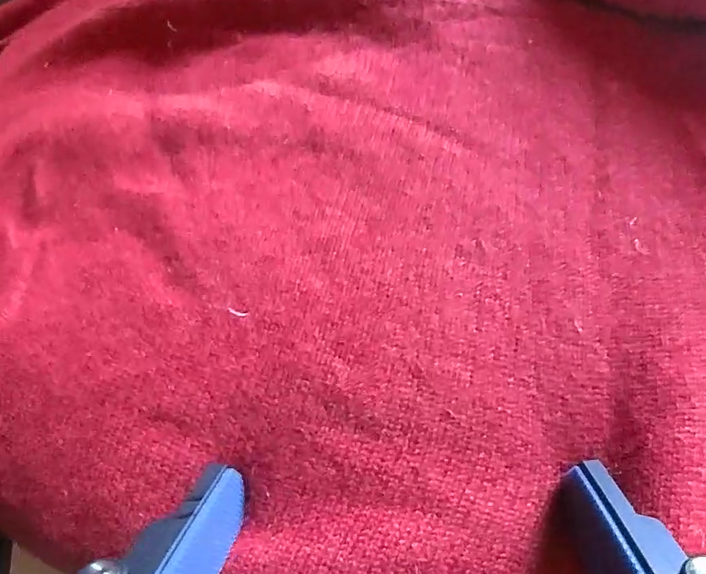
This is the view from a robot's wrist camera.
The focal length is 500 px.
The spot at (684, 141) has a depth from the camera of 0.15m.
The spot at (596, 550) sits 0.08m from the camera.
In camera coordinates, the spot at (49, 123) has a depth of 0.20m.
From where the picture was taken, the spot at (132, 357) is about 0.13m away.
